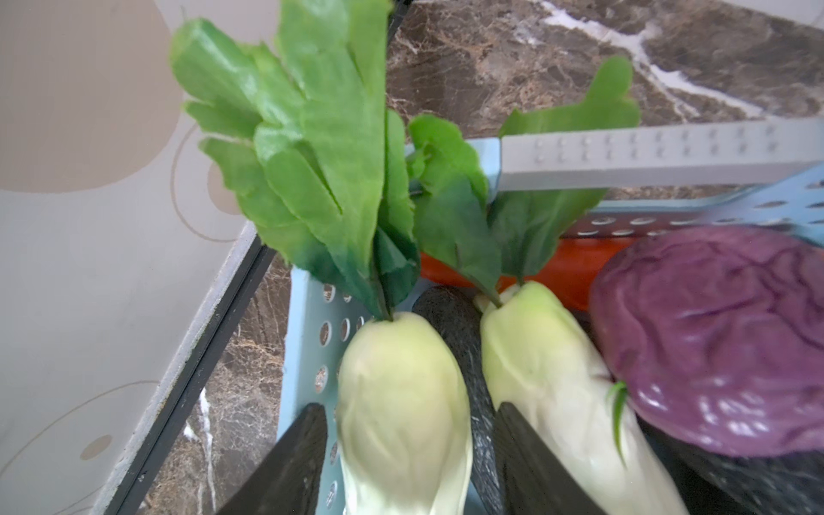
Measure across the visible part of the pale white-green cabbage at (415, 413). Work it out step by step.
Physical size ≈ 4.1 cm
Opposite edges: (337, 413), (469, 413)
Size in the image = 469 − 337 = 132 px
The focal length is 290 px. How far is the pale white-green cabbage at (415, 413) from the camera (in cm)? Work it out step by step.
Depth = focal length × physical size ÷ size in the image = 290 × 4.1 ÷ 132 = 9.0 cm
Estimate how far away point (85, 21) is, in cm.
12.1
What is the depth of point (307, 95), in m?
0.064
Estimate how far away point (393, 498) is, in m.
0.083
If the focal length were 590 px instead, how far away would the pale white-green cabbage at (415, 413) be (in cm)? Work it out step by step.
Depth = focal length × physical size ÷ size in the image = 590 × 4.1 ÷ 132 = 18.3 cm
